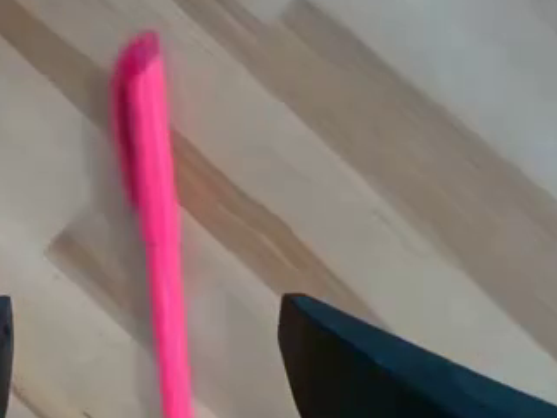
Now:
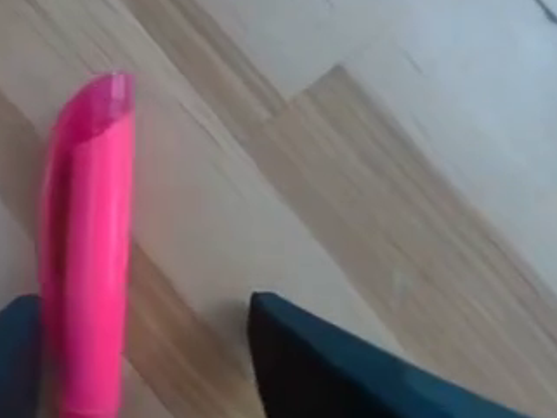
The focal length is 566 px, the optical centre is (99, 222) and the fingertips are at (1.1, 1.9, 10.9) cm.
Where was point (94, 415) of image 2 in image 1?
[168, 240]
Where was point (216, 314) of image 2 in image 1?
[236, 174]
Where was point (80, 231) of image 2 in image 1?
[141, 134]
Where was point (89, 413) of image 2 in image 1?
[162, 243]
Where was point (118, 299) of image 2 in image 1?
[168, 173]
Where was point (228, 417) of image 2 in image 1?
[252, 235]
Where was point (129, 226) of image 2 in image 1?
[169, 126]
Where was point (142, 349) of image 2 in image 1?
[193, 201]
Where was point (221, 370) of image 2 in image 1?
[244, 208]
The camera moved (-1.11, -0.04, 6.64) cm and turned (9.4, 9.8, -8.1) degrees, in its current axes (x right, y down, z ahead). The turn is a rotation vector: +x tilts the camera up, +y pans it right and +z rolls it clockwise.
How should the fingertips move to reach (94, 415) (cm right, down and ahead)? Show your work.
In image 1: (168, 240)
Lens distortion: small
Without the rotation = (168, 240) rotated by (-9.4, -9.8, 8.1) degrees = (61, 337)
Disparity in y = 337 - 415 = -78 px
Pixels from centre = 337 - 222 = 115 px
Depth = (focal length * move down - pixels from centre * move ahead) / disparity = (566 * (-0.04) - 115 * 6.64) / (-78) = (-22.64 - 763.6) / (-78) = -786.24 / (-78) = 10.1 cm
Right of the camera = (x - centre x) * depth / focal length = (94 - 99) * 10.1 / 566 = -0.1 cm
Down from the camera = (y - centre y) * depth / focal length = (415 - 222) * 10.1 / 566 = 3.4 cm
Offset = (right, down, depth) - fingertips = (-0.1, 3.4, 10.1) - (1.1, 1.9, 10.9) = (-1.2, 1.5, -0.8) cm
Between the fingers? maybe
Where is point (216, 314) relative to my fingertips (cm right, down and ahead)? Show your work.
In image 1: (236, 174)
Lens distortion: small
Without the rotation = (236, 174) rotated by (-9.4, -9.8, 8.1) degrees = (136, 280)
Disparity in x = 136 - 216 = -80 px
Pixels from centre = 136 - 99 = 37 px
Depth = (focal length * move right - pixels from centre * move ahead) / disparity = (566 * (-1.11) - 37 * 6.64) / (-80) = (-628.26 - 245.68) / (-80) = -873.94 / (-80) = 10.9 cm
Right of the camera = (x - centre x) * depth / focal length = (216 - 99) * 10.9 / 566 = 2.3 cm
Down from the camera = (y - centre y) * depth / focal length = (314 - 222) * 10.9 / 566 = 1.8 cm
Offset = (right, down, depth) - fingertips = (2.3, 1.8, 10.9) - (1.1, 1.9, 10.9) = (1.2, -0.1, 0.0) cm
Between the fingers? yes
